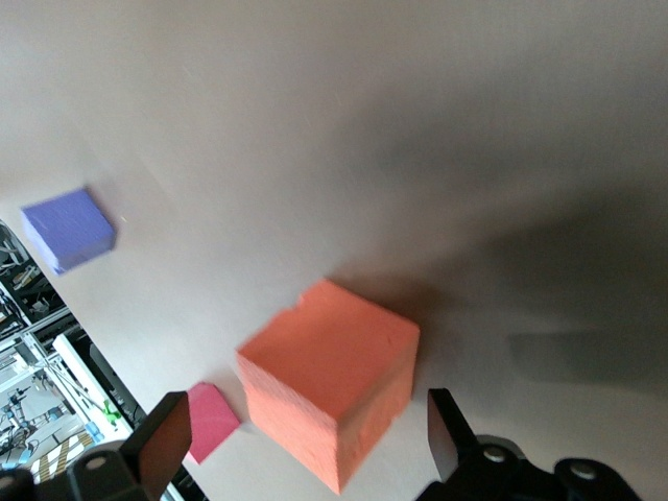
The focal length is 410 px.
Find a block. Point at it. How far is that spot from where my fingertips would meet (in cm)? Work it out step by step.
Where the fingertips would meet: pixel (310, 399), depth ~ 16.4 cm
Block: pixel (326, 371), depth ~ 16.9 cm
Forward = object depth - fingertip depth = 16.9 - 16.4 = 0.5 cm
Right of the fingertips ~ 0.6 cm
Down from the fingertips ~ -1.0 cm
Distance = sqrt(forward**2 + right**2 + down**2) = sqrt(0.5**2 + 0.6**2 + (-1.0)**2) = 1.3 cm
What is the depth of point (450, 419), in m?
0.13
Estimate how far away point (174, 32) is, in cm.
20.0
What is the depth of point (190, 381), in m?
0.52
